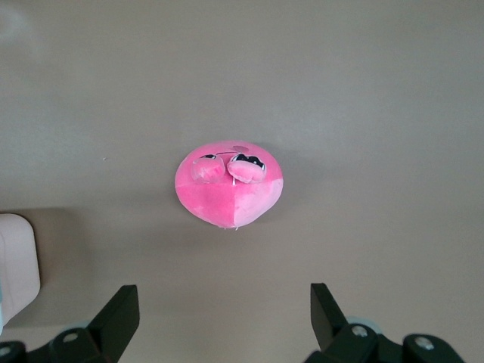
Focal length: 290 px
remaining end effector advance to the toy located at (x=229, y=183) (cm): 29
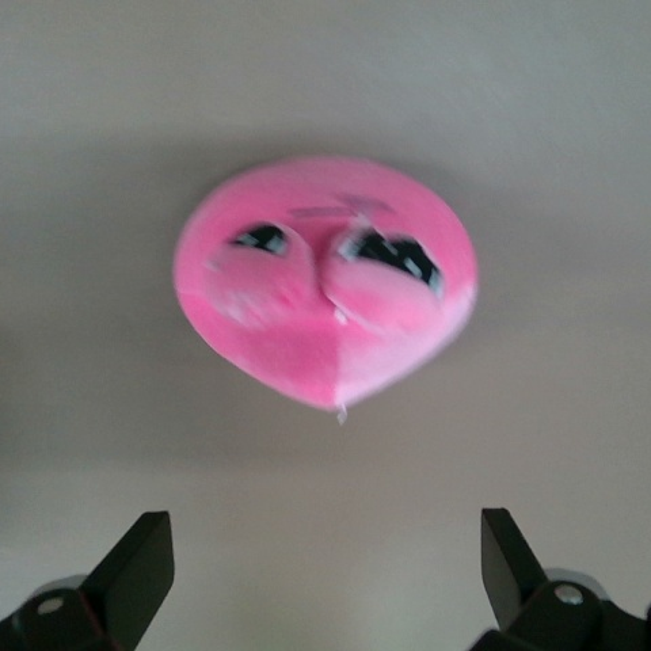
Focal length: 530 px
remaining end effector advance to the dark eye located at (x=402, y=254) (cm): 10
